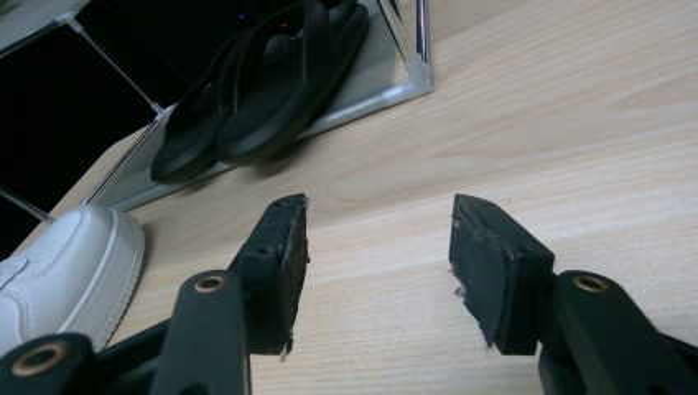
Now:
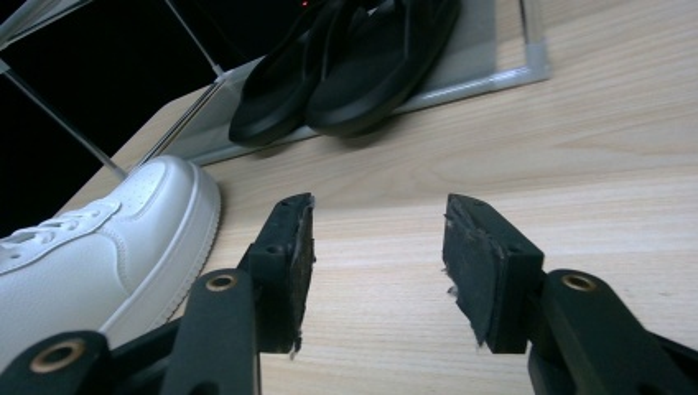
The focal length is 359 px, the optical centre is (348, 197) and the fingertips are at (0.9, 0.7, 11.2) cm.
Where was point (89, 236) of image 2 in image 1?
out of view
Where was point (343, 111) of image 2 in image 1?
[247, 140]
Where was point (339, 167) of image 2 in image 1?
[254, 196]
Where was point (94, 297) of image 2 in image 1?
out of view
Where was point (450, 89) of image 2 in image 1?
[348, 109]
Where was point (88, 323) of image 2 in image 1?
out of view
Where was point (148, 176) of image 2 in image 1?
[63, 228]
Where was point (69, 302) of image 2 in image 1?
out of view
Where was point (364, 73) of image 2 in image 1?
[272, 101]
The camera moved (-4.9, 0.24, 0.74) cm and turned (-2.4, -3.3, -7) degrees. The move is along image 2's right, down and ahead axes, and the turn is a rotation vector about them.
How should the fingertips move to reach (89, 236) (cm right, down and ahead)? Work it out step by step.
Same point in image 1: out of view, so can't triangulate
Estimated depth ≈ 22.2 cm
Right of the camera ≈ -16.2 cm
Down from the camera ≈ 2.4 cm
Offset = (right, down, depth) - fingertips = (-16.2, 2.4, 22.2) - (0.9, 0.7, 11.2) = (-17.1, 1.7, 11.0) cm
Between the fingers? no
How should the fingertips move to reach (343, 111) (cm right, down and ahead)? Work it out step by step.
Same point in image 1: (247, 140)
Lens distortion: small
With the camera's turn undone = (247, 140) rotated by (2.4, 3.3, 7) degrees = (277, 115)
Shift in x = 277 - 343 = -66 px
Pixels from centre = 277 - 348 = -71 px
Depth = (focal length × move right - pixels from centre × move ahead) / shift = (359 × (-4.9) - (-71) × 0.74) / (-66) = (-1759.1 - (-52.54)) / (-66) = -1706.56 / (-66) = 25.9 cm
Right of the camera = (x - centre x) × depth / focal length = (343 - 348) × 25.9 / 359 = -0.4 cm
Down from the camera = (y - centre y) × depth / focal length = (111 - 197) × 25.9 / 359 = -6.2 cm
Offset = (right, down, depth) - fingertips = (-0.4, -6.2, 25.9) - (0.9, 0.7, 11.2) = (-1.3, -6.9, 14.7) cm
Between the fingers? no
